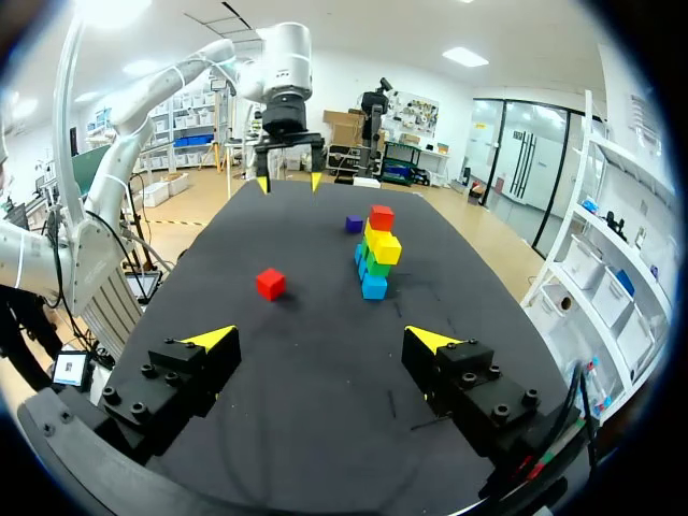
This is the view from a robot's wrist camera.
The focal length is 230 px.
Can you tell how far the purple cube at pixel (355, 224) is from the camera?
Depth: 0.51 m.
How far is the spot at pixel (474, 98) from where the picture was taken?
I'd estimate 3.29 m.
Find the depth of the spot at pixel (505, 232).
About 2.76 m from the camera.
